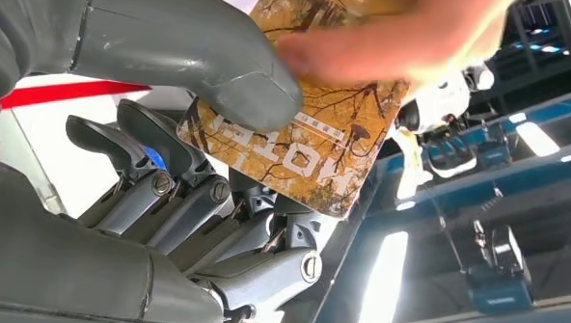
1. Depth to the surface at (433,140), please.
2.017 m
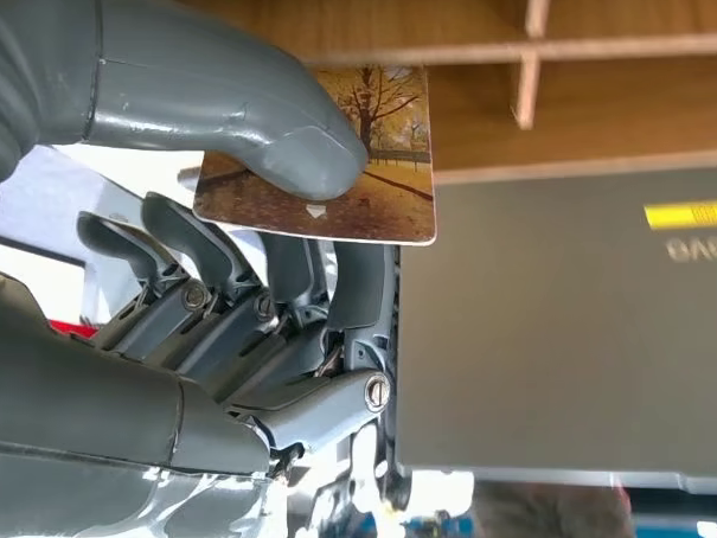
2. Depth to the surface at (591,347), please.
0.263 m
